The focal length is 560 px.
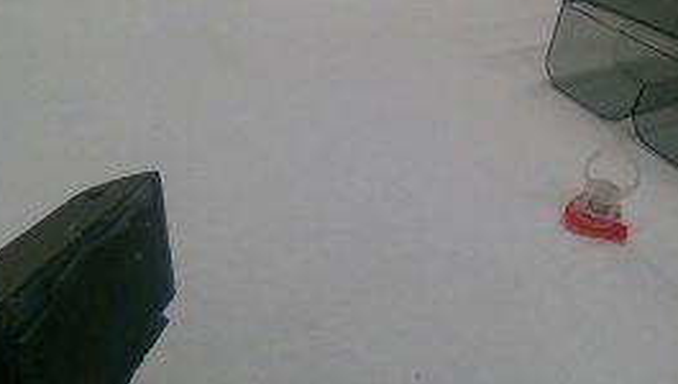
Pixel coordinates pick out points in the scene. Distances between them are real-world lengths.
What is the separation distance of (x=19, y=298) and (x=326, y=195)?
152mm

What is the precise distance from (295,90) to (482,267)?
13.2 cm

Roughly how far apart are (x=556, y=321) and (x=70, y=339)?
145 mm

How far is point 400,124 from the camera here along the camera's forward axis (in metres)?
0.254

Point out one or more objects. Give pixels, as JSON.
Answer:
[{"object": "ring", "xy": [605, 198]}]

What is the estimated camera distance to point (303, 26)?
0.332 metres

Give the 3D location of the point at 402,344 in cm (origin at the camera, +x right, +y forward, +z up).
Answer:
(1.9, 15.8, -4.3)

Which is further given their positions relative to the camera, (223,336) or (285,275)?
(285,275)

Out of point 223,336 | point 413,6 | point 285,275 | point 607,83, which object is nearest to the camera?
point 223,336

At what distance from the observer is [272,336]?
15.7 centimetres

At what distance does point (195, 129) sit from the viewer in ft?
0.775

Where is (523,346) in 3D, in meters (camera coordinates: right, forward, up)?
(0.055, 0.161, -0.046)

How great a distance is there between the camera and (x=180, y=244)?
0.599ft

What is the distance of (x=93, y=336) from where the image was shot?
2.74 inches

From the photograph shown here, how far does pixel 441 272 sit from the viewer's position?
0.597 feet

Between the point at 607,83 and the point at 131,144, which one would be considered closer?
the point at 131,144

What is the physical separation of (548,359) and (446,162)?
0.322 ft

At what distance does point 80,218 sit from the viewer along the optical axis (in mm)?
74
